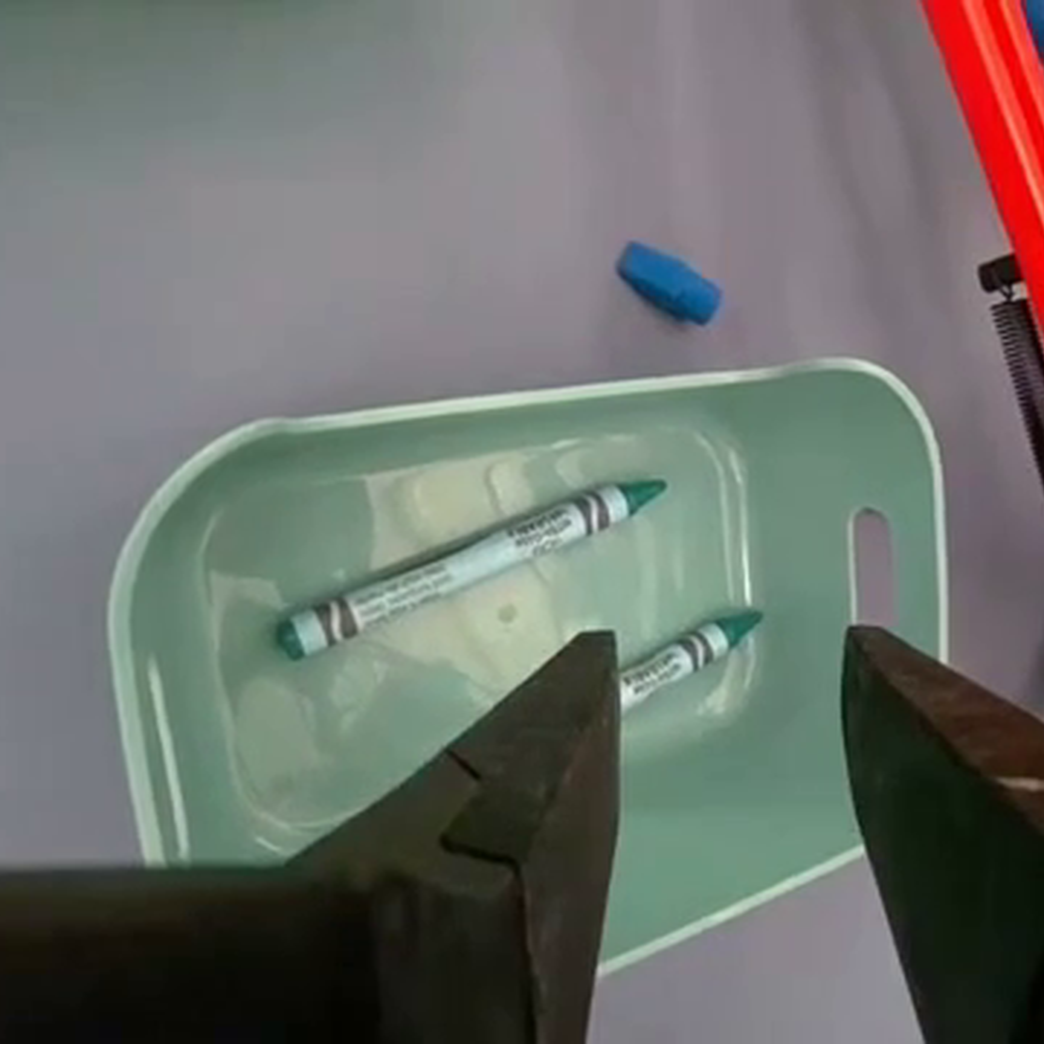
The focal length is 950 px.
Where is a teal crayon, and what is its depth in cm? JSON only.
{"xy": [549, 532], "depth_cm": 21.2}
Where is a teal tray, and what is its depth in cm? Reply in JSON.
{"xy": [271, 740], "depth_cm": 19.1}
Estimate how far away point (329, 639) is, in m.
0.190
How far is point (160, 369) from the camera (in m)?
0.175
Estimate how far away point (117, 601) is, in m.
0.122
